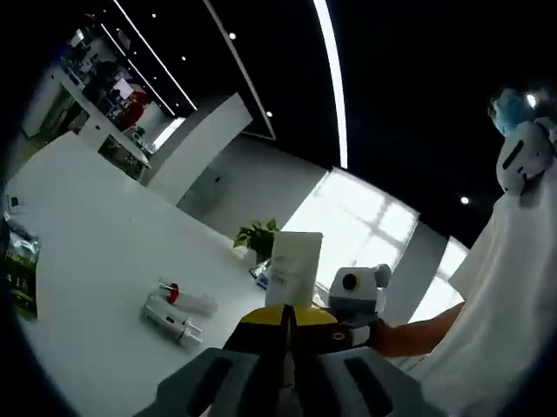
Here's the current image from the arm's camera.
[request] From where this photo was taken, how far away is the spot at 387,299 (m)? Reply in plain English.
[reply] The estimated depth of the spot at 387,299 from the camera is 2.11 m.
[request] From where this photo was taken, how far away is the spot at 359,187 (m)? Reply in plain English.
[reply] The estimated depth of the spot at 359,187 from the camera is 2.85 m.
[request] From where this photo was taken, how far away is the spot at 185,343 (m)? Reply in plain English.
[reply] The estimated depth of the spot at 185,343 from the camera is 0.23 m.
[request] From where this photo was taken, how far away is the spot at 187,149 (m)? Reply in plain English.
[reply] The estimated depth of the spot at 187,149 from the camera is 2.36 m.
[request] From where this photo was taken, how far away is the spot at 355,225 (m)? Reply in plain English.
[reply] The estimated depth of the spot at 355,225 from the camera is 2.64 m.
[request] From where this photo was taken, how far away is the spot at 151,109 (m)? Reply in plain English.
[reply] The estimated depth of the spot at 151,109 from the camera is 3.95 m.
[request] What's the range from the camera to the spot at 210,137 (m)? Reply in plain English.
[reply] In this image, the depth of the spot at 210,137 is roughly 2.55 m.
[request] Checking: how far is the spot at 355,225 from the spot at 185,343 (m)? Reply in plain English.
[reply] Going straight from the spot at 355,225 to the spot at 185,343 covers 2.69 m.
